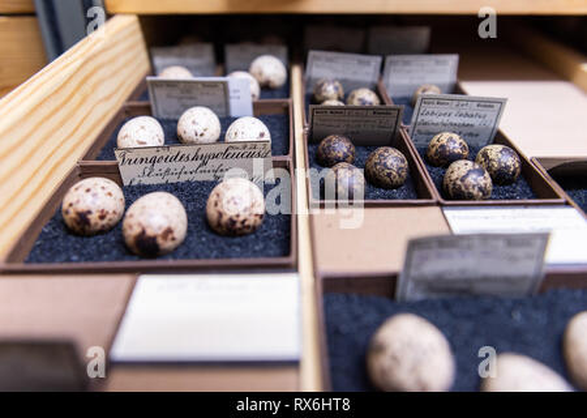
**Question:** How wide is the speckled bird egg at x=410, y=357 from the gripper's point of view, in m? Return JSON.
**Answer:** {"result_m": 0.028}

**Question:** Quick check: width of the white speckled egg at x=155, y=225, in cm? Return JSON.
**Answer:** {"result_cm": 2.7}

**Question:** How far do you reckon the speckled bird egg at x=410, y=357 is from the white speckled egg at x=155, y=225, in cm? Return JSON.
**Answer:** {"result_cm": 11.9}

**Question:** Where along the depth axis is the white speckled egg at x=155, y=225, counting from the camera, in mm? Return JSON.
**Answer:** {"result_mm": 243}

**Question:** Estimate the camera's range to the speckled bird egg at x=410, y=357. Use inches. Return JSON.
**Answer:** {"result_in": 7.9}

